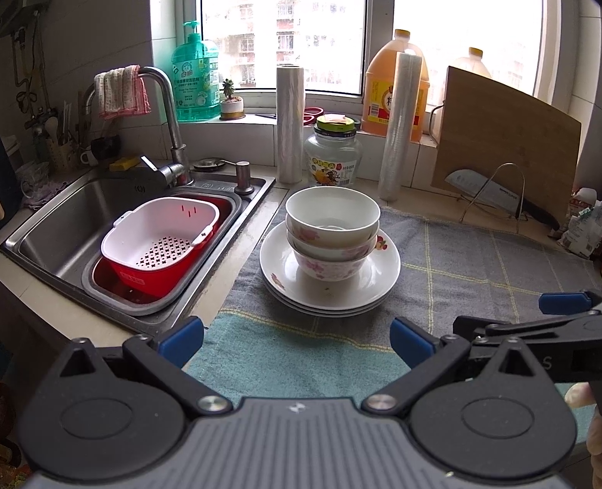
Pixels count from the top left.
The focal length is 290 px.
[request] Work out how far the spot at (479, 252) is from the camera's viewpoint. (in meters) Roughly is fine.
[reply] Approximately 0.45 meters
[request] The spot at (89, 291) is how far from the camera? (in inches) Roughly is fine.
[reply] Approximately 14 inches
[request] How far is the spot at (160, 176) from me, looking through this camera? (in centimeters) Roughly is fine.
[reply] Approximately 55 centimeters
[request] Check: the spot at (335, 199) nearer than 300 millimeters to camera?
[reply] No
